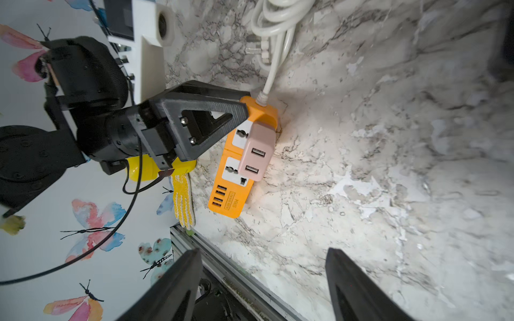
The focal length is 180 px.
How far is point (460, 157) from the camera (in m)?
0.119
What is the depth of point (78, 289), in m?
0.443
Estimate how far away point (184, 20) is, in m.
0.358
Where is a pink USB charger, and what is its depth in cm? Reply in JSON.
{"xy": [259, 147], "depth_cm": 16.0}
